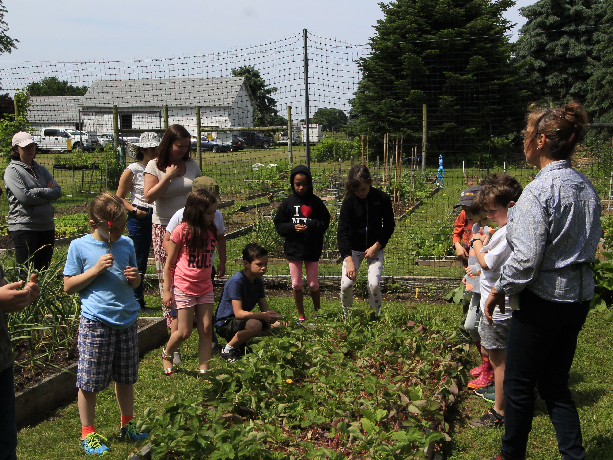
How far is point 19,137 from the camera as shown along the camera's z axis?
5.03 metres

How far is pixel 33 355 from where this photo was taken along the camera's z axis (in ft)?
13.4

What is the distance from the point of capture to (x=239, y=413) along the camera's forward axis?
3.39m

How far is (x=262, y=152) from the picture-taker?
2751 centimetres

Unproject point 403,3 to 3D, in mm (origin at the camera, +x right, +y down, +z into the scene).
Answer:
(4510, -10549, 25948)

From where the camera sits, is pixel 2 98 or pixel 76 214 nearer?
pixel 76 214

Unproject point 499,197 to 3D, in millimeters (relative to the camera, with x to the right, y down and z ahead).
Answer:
(1211, -204, 3451)

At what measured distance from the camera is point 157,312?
5771 mm

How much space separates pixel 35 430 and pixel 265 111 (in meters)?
34.3

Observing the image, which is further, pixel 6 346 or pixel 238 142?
pixel 238 142

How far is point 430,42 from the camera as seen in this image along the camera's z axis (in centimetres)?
766

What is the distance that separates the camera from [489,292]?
10.9ft

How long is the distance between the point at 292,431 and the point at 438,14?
961 inches

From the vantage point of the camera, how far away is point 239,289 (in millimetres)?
4693

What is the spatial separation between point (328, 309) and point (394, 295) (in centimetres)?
180

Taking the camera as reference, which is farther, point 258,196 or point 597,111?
point 597,111

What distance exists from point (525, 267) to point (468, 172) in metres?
15.2

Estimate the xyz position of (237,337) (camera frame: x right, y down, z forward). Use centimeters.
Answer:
(-59, 92, 464)

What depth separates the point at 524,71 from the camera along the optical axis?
98.9 feet

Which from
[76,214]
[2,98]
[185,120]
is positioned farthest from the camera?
[2,98]

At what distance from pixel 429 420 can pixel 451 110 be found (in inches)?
351

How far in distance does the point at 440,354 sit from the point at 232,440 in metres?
2.24

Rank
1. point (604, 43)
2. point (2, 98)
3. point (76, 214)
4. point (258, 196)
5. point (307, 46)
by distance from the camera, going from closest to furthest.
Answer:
point (307, 46) → point (76, 214) → point (258, 196) → point (604, 43) → point (2, 98)
